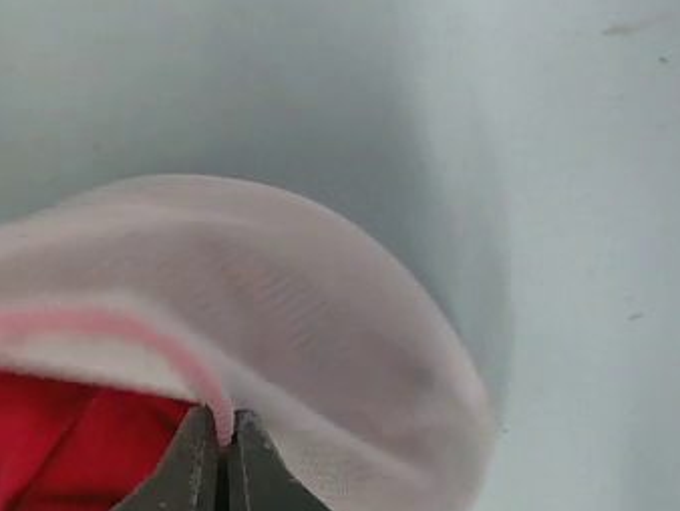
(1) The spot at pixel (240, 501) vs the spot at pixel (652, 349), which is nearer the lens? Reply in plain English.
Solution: The spot at pixel (240, 501), it seems.
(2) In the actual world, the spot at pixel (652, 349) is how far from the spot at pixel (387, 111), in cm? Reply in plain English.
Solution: Just about 11 centimeters.
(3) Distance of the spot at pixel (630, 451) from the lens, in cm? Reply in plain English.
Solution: The spot at pixel (630, 451) sits about 25 centimeters away.
